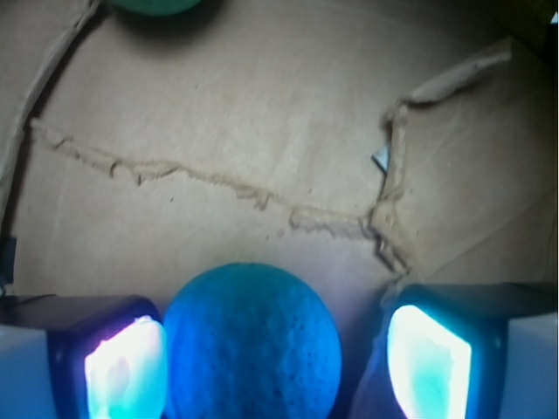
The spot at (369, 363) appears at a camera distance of 7.8 cm.
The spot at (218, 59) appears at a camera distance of 8.3 cm.
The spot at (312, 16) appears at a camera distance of 8.4 cm.
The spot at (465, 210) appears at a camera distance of 8.0 cm.
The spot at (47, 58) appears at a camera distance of 7.8 cm.
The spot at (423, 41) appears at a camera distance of 8.4 cm.
